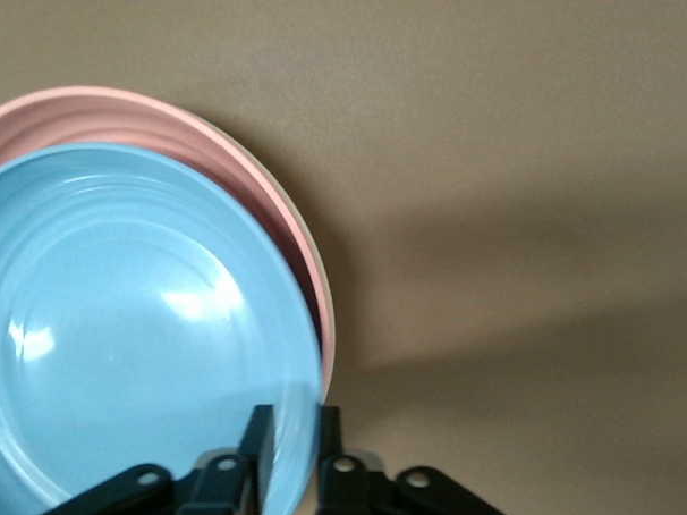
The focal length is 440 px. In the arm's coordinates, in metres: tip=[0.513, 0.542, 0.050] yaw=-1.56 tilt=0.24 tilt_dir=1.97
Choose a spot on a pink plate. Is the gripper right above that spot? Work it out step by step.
Pink plate: pixel (251, 170)
Spot straight below the gripper: (298, 433)
Offset right in the image ≈ -0.017 m
Offset up in the image ≈ 0.096 m
Image right, in the arm's axes = (cos(yaw), sin(yaw)) = (cos(-1.56), sin(-1.56)) = (0.011, -1.000)
Image up, in the arm's axes = (-sin(yaw), cos(yaw)) = (1.000, 0.011)
Move = offset right · image right + offset up · image up = -0.017 · (0.011, -1.000) + 0.096 · (1.000, 0.011) = (0.096, 0.018) m
Goal = tip + move = (0.513, 0.542) + (0.096, 0.018) = (0.609, 0.560) m
Length of the move = √(0.096² + 0.018²) = 0.098 m
Lined up (within 0.02 m)? 0.098 ≥ 0.02, so no
